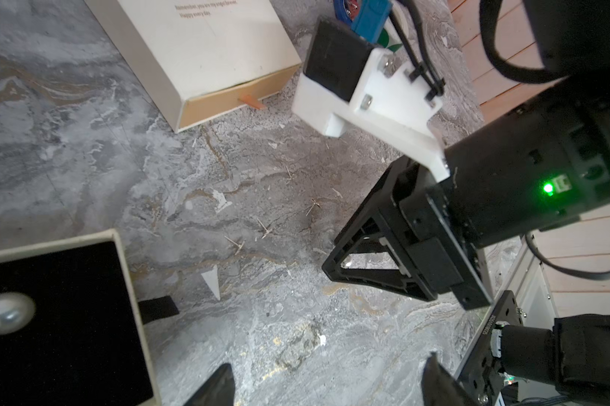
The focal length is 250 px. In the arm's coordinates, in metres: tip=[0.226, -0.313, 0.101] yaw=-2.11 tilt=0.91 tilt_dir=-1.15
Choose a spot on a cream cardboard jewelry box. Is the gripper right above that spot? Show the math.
Cream cardboard jewelry box: pixel (212, 53)
Going straight down, the gripper lands at: (250, 338)
Offset right in the image ≈ -0.046 m
Offset up in the image ≈ 0.147 m
Image right, in the arm's axes = (cos(yaw), sin(yaw)) = (cos(-2.11), sin(-2.11)) = (-0.513, -0.858)
Image up, in the arm's axes = (-sin(yaw), cos(yaw)) = (0.858, -0.513)
Move = offset right × image right + offset up × image up = -0.046 × (-0.513, -0.858) + 0.147 × (0.858, -0.513) = (0.150, -0.036) m
Goal = tip + move = (0.226, -0.313) + (0.150, -0.036) = (0.376, -0.349) m
Length of the move = √(0.150² + (-0.036)²) = 0.154 m
Lined up (within 0.02 m)? 0.154 ≥ 0.02, so no
